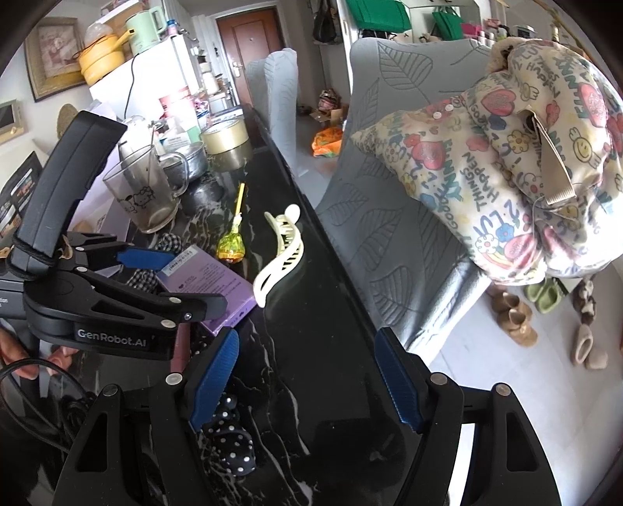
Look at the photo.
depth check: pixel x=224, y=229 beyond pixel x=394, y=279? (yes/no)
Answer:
no
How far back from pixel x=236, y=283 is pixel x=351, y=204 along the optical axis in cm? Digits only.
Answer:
24.8
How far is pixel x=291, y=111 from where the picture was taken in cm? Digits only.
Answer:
55.6
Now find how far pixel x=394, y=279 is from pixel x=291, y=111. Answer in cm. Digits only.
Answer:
52.2
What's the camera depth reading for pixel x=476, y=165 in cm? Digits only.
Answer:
14.4
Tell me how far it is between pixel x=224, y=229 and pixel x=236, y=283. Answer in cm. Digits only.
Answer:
10.5
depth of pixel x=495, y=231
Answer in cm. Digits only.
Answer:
15.0
